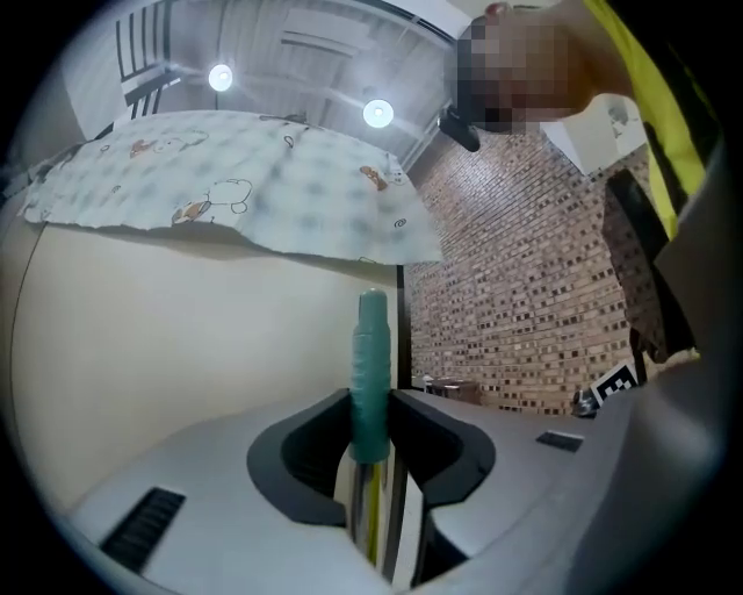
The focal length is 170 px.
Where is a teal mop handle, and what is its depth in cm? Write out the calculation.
Pixel: (369, 365)
Edges: (352, 376), (390, 376)
Size in pixels = 390 - 352 = 38 px
Actual size ≈ 2.2 cm
Depth = focal length × actual size / size in pixels = 170 × 2.2 / 38 = 9.8 cm
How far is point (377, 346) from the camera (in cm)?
9.6
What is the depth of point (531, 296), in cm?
121.7
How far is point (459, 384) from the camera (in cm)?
140.2
